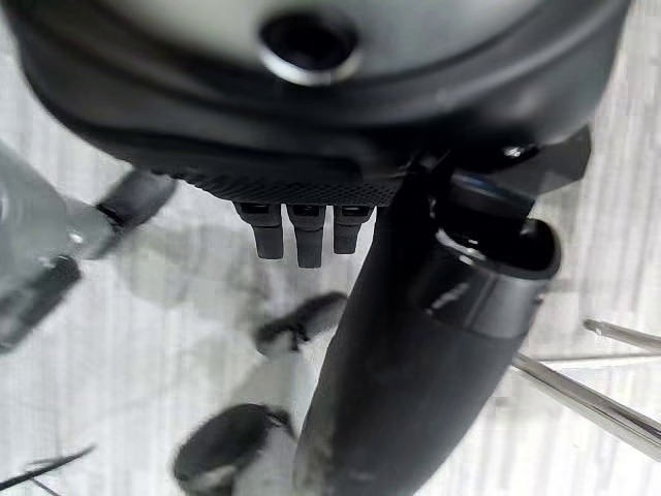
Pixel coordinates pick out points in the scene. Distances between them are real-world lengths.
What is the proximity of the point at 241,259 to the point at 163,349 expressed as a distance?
0.228 m

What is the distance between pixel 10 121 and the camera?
0.500m

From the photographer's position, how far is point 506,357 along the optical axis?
0.062 meters

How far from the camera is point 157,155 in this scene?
0.060 m

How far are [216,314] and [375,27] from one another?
2.104 ft

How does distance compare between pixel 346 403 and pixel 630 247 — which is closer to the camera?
pixel 346 403

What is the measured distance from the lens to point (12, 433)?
1.892 feet

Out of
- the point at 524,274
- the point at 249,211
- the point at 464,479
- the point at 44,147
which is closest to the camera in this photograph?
the point at 524,274

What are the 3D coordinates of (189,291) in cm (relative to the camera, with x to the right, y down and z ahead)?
(-29.7, 6.0, 60.1)

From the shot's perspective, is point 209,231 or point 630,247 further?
point 630,247

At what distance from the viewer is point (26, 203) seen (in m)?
0.238

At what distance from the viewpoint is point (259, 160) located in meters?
0.060

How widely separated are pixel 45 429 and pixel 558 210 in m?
1.157

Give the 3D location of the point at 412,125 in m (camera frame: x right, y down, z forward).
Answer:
(0.011, -0.022, 0.052)

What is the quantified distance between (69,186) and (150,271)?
0.186 meters

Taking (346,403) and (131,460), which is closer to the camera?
(346,403)

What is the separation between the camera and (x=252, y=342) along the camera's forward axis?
0.622 metres

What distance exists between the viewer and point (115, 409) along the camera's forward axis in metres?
0.605

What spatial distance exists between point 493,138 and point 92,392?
791 mm

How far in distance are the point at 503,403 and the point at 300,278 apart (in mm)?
581

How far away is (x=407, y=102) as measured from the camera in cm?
4.8

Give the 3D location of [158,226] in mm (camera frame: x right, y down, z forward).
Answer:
(-342, -63, 575)

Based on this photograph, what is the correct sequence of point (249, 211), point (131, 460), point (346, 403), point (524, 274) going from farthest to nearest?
point (131, 460) > point (249, 211) > point (346, 403) > point (524, 274)
